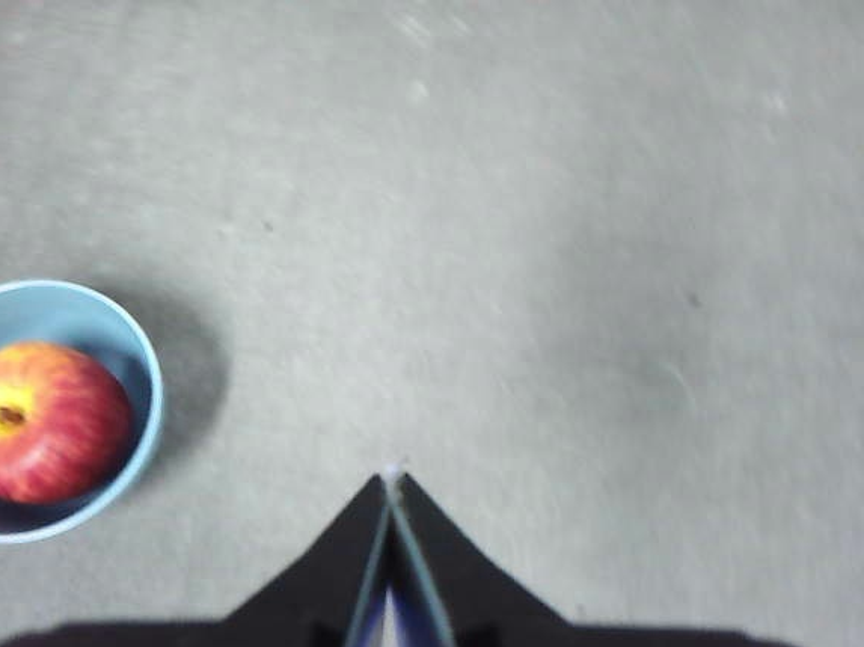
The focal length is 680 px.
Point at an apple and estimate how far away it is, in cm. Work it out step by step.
Pixel: (38, 421)
Opposite edges: (19, 501), (58, 346)
Apparent size = √((58 - 19)² + (501 - 346)²) = 160 px
Real size ≈ 6.9 cm
Distance = focal length · real size / apparent size = 680 · 6.9 / 160 = 29.3 cm
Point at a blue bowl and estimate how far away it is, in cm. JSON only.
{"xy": [61, 312], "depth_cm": 34.3}
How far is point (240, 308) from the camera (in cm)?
38.1
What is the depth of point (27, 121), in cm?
40.8
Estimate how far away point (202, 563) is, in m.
0.343
